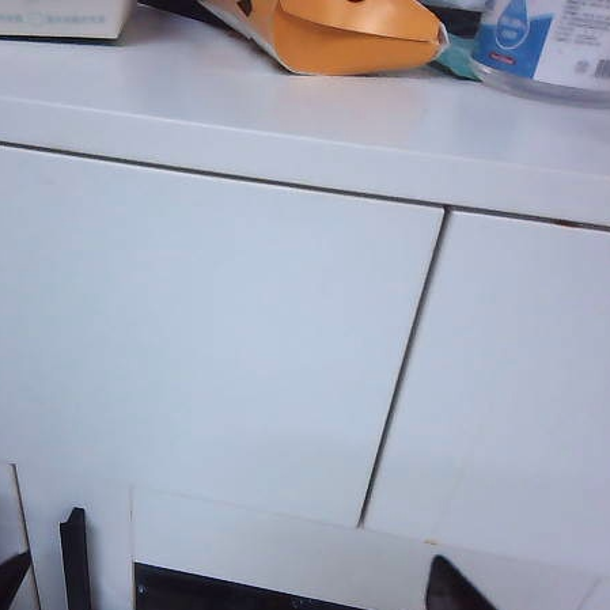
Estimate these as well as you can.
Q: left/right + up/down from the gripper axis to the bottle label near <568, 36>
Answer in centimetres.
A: It's 14.8 cm right and 4.7 cm up in the gripper's frame.
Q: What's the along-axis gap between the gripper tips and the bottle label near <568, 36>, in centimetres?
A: 24.1 cm in the pointing direction.
